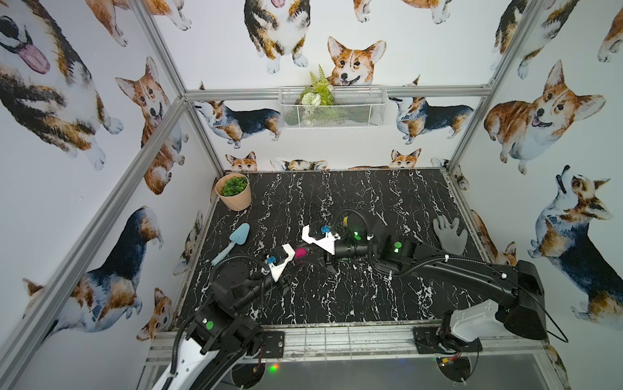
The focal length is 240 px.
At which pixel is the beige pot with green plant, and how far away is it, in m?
(233, 190), 1.012 m
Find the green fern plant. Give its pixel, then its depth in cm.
(319, 93), 83.9 cm
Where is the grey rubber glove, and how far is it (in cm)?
(449, 238), 97.9 cm
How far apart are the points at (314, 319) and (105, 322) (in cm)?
55.4
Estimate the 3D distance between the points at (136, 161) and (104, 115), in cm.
13.2
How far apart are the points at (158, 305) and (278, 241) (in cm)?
43.6
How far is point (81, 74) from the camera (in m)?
0.550
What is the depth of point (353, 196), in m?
1.144
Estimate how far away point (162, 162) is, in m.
0.818
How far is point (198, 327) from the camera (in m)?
0.492
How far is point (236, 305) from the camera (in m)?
0.534
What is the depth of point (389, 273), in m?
0.515
